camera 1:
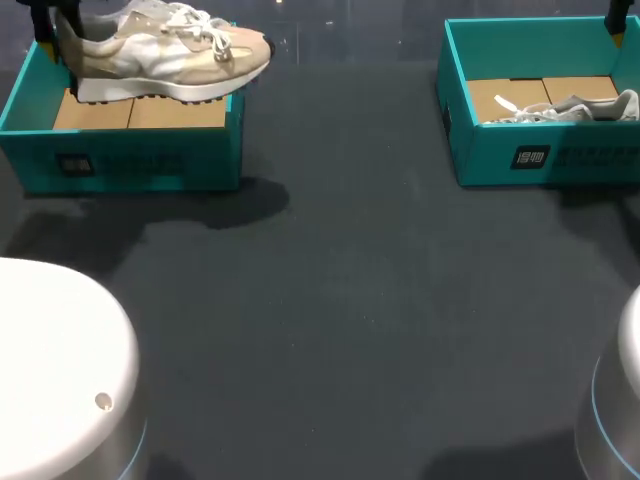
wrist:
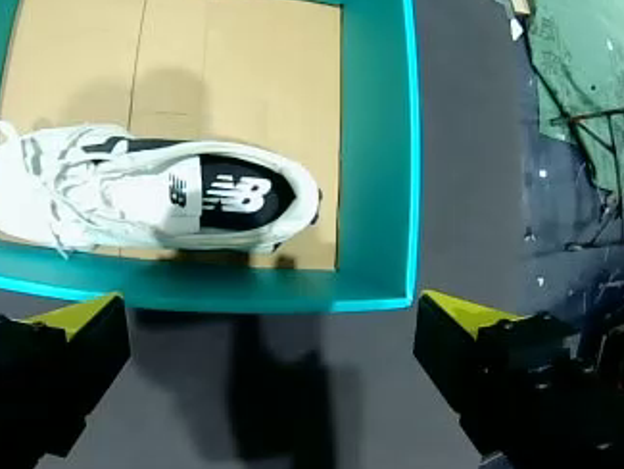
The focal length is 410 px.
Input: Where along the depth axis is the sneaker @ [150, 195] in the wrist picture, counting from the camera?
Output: 0.268 metres.
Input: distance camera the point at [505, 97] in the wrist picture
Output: 0.488 metres.
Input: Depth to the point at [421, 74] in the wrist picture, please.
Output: 0.437 metres.
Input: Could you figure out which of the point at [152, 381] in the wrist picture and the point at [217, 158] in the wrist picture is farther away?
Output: The point at [152, 381] in the wrist picture.
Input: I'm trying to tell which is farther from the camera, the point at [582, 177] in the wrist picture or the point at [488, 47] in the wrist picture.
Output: The point at [582, 177] in the wrist picture.
